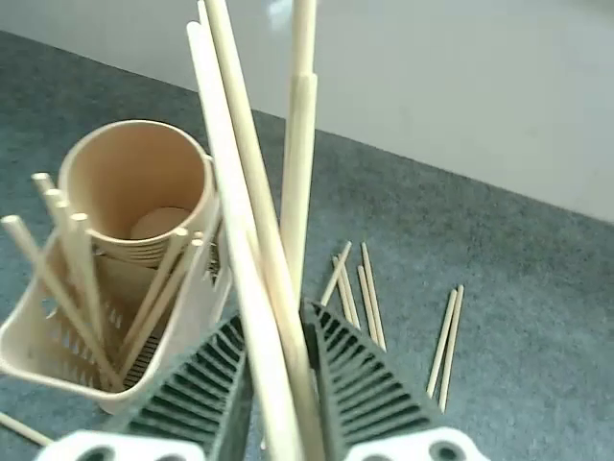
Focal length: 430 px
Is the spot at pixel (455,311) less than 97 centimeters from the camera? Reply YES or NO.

YES

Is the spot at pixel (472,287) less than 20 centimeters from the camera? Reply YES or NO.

NO

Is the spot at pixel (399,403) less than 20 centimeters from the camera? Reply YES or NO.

YES

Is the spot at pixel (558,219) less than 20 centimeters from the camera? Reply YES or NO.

NO

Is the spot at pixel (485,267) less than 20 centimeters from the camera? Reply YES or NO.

NO

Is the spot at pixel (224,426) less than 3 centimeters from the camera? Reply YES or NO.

NO

